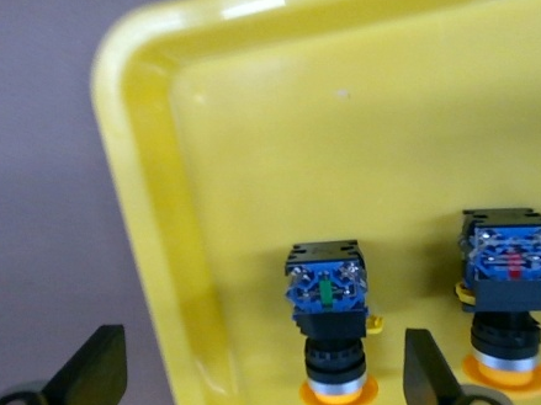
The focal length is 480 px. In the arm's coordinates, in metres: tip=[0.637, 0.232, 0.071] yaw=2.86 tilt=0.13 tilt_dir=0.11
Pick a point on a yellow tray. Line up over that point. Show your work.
Yellow tray: pixel (367, 96)
Where the gripper would land: (289, 281)
Offset right in the image ~ 0.034 m
Offset up in the image ~ 0.081 m
Image right, in the arm's axes = (cos(yaw), sin(yaw)) = (cos(2.86), sin(2.86)) = (-0.961, 0.278)
Image up, in the arm's axes = (-sin(yaw), cos(yaw)) = (-0.278, -0.961)
Move = offset right * image right + offset up * image up = 0.034 * (-0.961, 0.278) + 0.081 * (-0.278, -0.961) = (-0.055, -0.068) m
Target = tip + move = (0.637, 0.232) + (-0.055, -0.068) = (0.582, 0.164) m
Length of the move = sqrt((-0.055)**2 + (-0.068)**2) = 0.087 m
Already lined up (within 0.02 m)? 0.087 >= 0.02, so no
